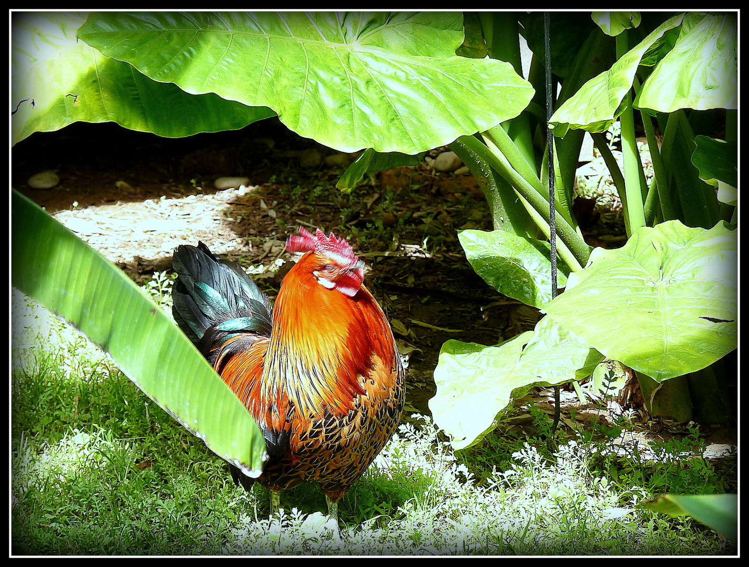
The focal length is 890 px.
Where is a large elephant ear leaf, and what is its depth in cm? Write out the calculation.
Location: (325, 72)
Endpoints: (78, 34), (527, 102)
Size in pixels = √((527 - 78)² + (102 - 34)²) = 454 px
Real size ≈ 55.1 cm
Depth = focal length × real size / size in pixels = 890 × 55.1 / 454 = 108.0 cm
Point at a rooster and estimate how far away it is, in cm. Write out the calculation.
Location: (298, 360)
Endpoints: (201, 243), (363, 470)
Size in pixels = √((363 - 201)² + (470 - 243)²) = 279 px
Real size ≈ 34.9 cm
Depth = focal length × real size / size in pixels = 890 × 34.9 / 279 = 111.3 cm
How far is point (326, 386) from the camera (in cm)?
109.6
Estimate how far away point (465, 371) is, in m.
1.218
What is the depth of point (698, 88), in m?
1.075
